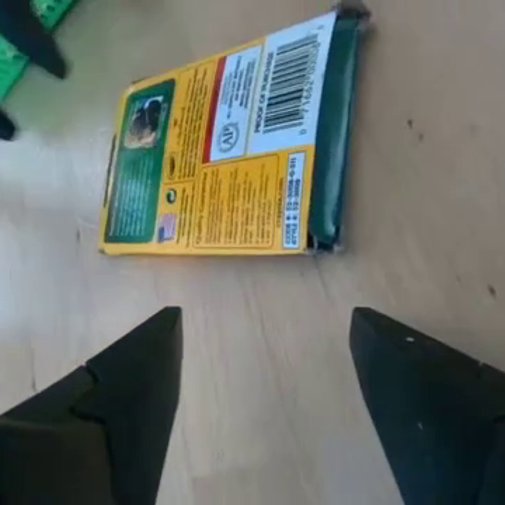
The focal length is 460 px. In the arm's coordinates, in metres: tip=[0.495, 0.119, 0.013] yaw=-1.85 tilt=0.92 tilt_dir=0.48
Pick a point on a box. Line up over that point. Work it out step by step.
Box: at (229, 159)
Spot straight below the gripper: (320, 332)
Offset right in the image ≈ -0.024 m
Offset up in the image ≈ 0.055 m
Image right, in the arm's axes = (cos(yaw), sin(yaw)) = (cos(-1.85), sin(-1.85)) = (-0.276, -0.961)
Image up, in the arm's axes = (-sin(yaw), cos(yaw)) = (0.961, -0.276)
Move = offset right * image right + offset up * image up = -0.024 * (-0.276, -0.961) + 0.055 * (0.961, -0.276) = (0.059, 0.008) m
Target = tip + move = (0.495, 0.119) + (0.059, 0.008) = (0.554, 0.127) m
Length of the move = sqrt(0.059^2 + 0.008^2) = 0.060 m
Already lined up (within 0.02 m)? 0.060 >= 0.02, so no
